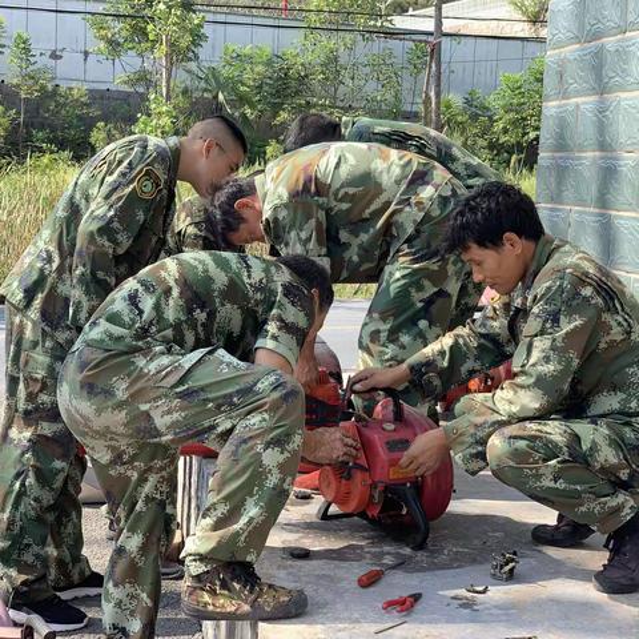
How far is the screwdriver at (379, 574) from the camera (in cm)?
383.7
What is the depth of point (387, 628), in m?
3.45
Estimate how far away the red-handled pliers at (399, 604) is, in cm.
360.9
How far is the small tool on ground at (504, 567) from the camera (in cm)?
391.0
